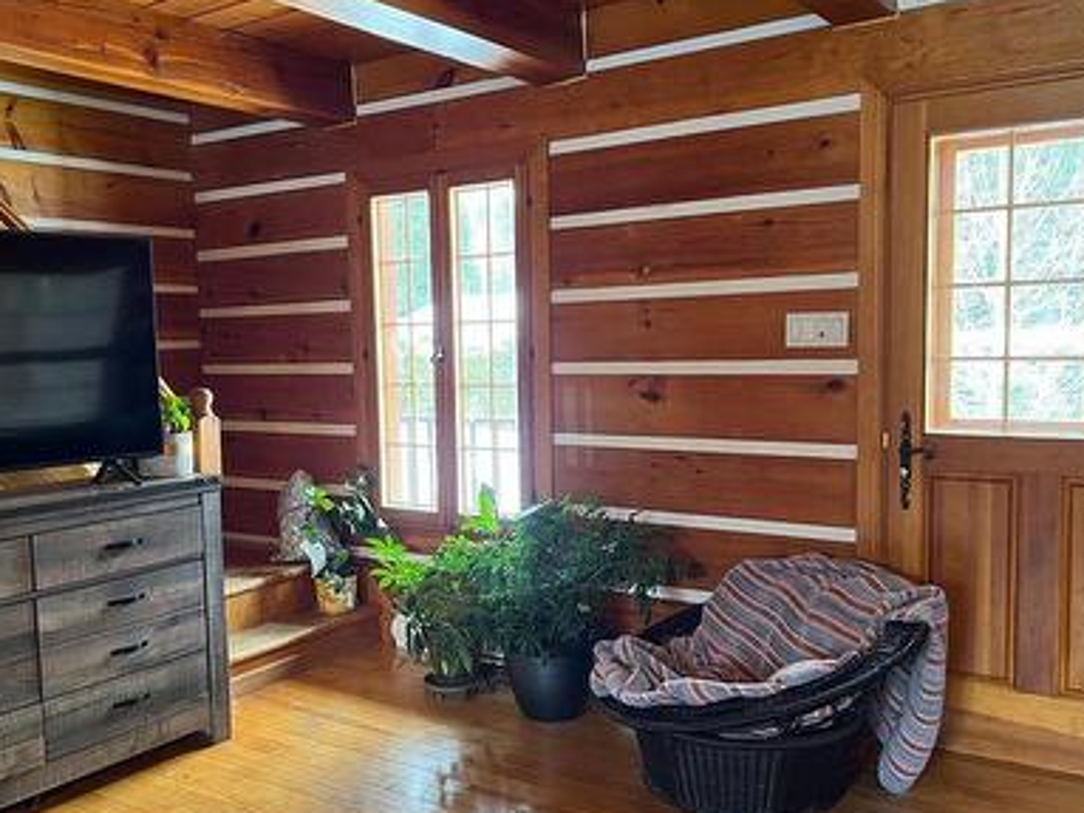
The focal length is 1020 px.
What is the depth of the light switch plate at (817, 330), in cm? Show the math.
Opposite edges: (784, 330), (850, 331)
True size ≈ 22.0 cm
Size in pixels = √((850 - 784)² + (331 - 330)²) = 66 px
Distance = focal length × true size / size in pixels = 1020 × 22.0 / 66 = 340.0 cm
